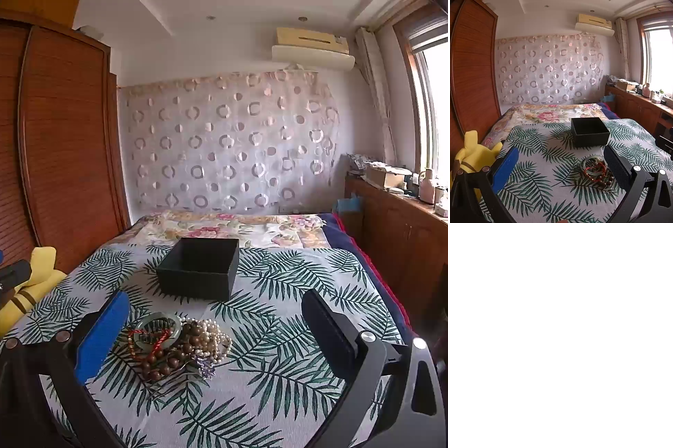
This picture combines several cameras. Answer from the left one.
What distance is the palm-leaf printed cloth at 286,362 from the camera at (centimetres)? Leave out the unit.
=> 21.8
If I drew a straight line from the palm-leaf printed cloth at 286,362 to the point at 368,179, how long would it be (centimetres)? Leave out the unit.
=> 191.6
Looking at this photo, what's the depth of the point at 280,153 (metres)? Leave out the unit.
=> 2.016
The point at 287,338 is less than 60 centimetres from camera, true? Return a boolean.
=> True
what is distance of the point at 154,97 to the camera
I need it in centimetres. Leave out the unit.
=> 193.0
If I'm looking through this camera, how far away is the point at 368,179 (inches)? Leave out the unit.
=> 61.6
